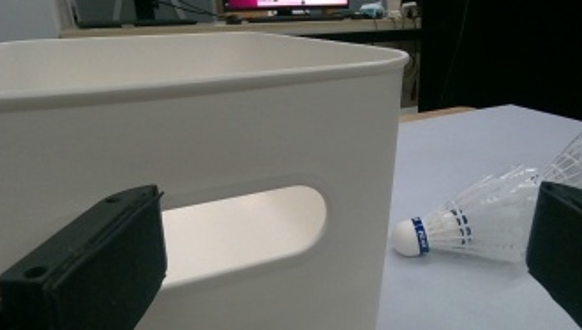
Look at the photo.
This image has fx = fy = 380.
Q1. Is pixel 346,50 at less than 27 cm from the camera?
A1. yes

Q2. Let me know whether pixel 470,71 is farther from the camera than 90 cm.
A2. yes

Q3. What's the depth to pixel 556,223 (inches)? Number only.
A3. 3.0

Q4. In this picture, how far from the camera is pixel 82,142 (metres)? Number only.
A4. 0.097

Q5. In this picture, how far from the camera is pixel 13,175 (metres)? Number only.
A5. 0.095

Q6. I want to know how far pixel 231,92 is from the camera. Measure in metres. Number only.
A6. 0.107

